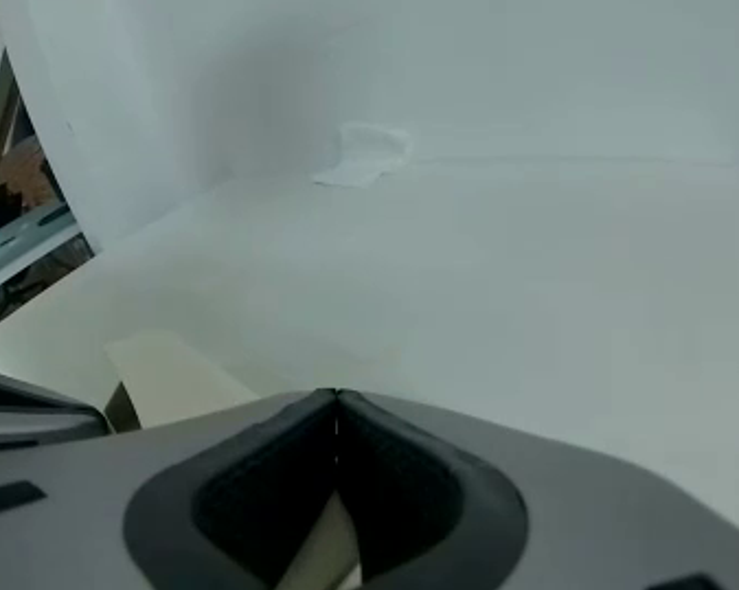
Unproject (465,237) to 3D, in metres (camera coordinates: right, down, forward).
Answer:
(0.079, -0.045, 0.263)

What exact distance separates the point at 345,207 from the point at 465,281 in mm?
190

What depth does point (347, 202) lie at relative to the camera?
369mm

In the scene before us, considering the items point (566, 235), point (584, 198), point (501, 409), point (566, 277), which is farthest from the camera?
point (584, 198)

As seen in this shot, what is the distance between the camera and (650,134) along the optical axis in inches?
10.41

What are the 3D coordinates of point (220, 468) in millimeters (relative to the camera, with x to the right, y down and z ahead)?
(-32, 40, 69)

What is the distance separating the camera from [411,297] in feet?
0.74

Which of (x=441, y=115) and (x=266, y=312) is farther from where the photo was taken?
(x=441, y=115)

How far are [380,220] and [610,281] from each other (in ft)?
0.67

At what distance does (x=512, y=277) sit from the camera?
216mm

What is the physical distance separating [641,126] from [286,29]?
444mm

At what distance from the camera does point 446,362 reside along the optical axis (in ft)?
0.58

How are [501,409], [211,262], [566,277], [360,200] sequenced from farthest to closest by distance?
[360,200], [211,262], [566,277], [501,409]

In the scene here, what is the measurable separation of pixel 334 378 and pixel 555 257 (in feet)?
0.56

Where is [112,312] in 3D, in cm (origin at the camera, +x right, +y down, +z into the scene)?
(-24.7, 2.7, 27.4)

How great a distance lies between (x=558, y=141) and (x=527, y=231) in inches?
6.19

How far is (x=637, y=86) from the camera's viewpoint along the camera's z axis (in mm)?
239

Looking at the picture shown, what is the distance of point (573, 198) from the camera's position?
0.27 meters

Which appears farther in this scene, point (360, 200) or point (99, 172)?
point (99, 172)

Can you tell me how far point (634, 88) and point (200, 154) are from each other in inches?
27.61

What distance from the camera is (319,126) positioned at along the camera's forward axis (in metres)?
0.43

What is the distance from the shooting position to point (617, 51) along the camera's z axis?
8.87 inches

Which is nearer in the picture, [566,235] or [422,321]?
[422,321]
